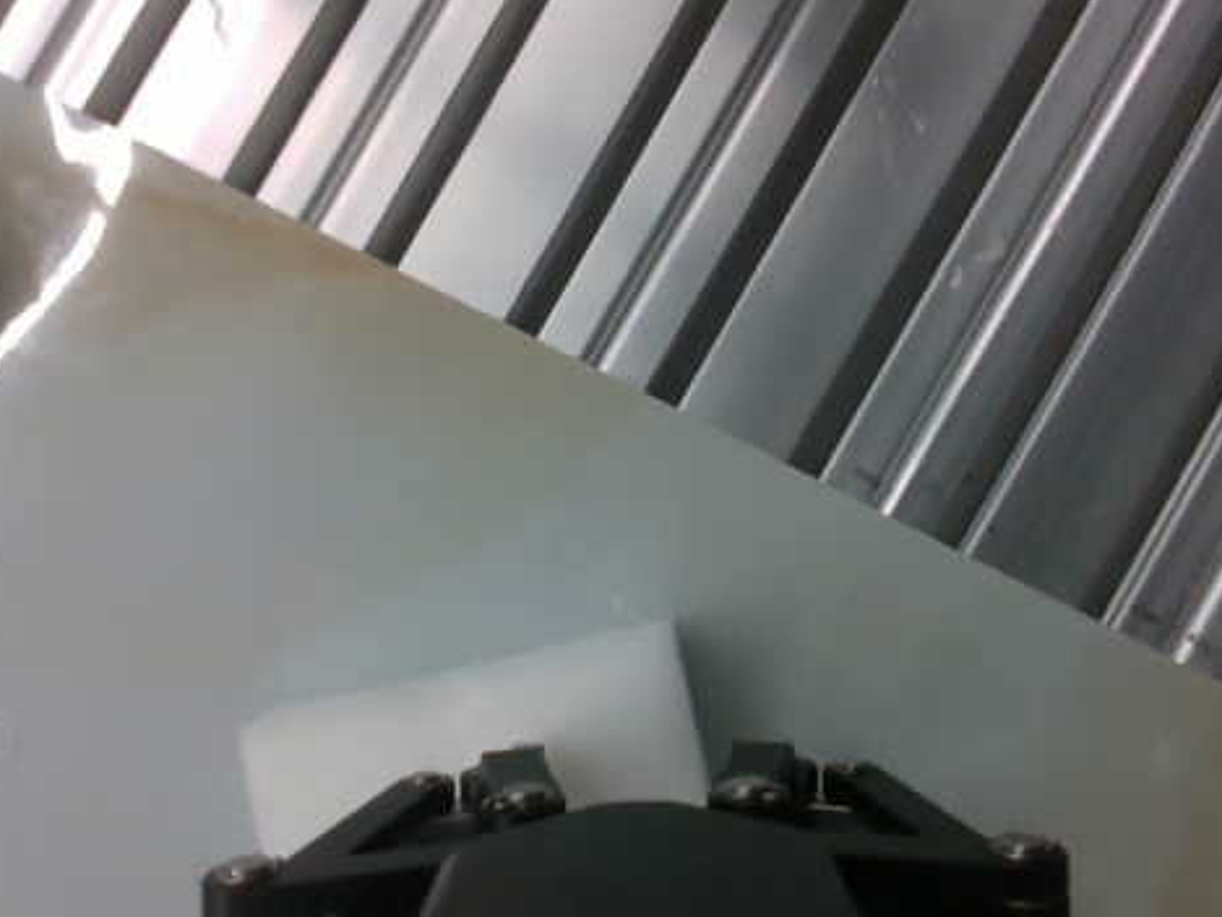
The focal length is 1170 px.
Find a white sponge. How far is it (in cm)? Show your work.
Pixel: (587, 696)
Edge pixels: (252, 797), (691, 709)
Size in pixels = sqrt((691 - 252)**2 + (797 - 709)**2) = 448 px
Real size ~ 9.9 cm
Distance from the camera = focal length * real size / size in pixels = 1170 * 9.9 / 448 = 25.9 cm
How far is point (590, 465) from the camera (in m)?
0.295
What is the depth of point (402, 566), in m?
0.295
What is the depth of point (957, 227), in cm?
29.7
